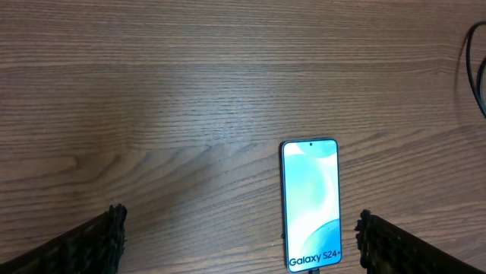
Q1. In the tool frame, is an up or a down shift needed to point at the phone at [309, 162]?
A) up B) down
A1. B) down

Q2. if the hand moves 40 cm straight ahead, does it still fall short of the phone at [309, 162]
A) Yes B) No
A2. B) No

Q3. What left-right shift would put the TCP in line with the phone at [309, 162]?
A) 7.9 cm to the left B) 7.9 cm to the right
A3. B) 7.9 cm to the right

